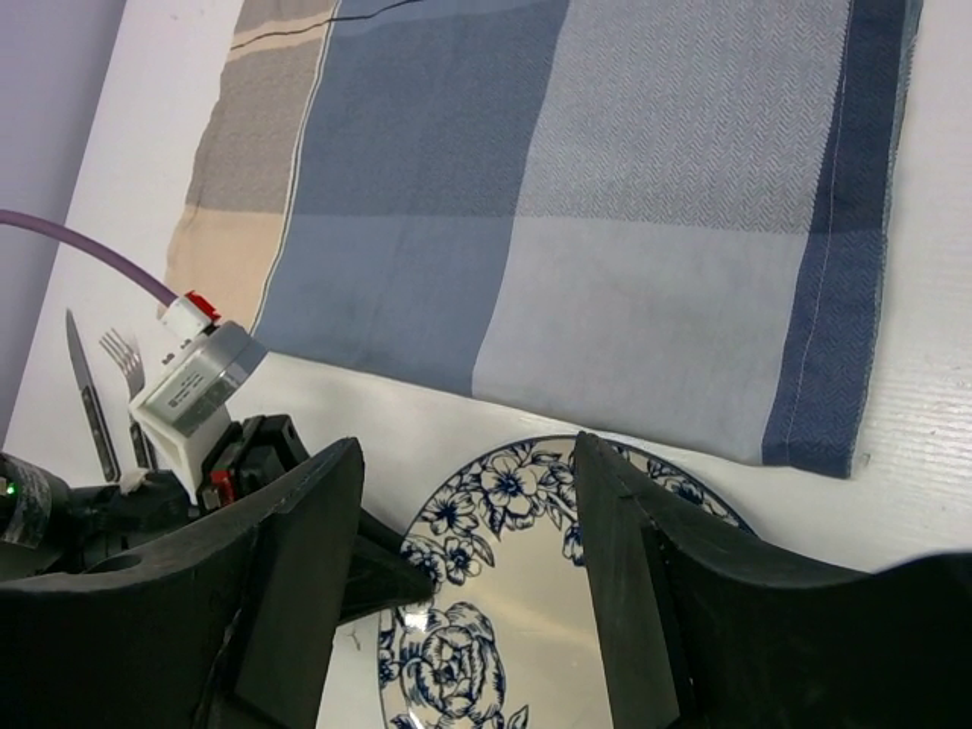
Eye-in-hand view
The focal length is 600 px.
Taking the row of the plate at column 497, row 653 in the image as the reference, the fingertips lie above it.
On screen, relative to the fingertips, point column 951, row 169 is higher.
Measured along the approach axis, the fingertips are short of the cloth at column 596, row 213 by 0.186 m.
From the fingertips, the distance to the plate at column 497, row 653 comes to 0.198 m.
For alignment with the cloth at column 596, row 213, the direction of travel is right.
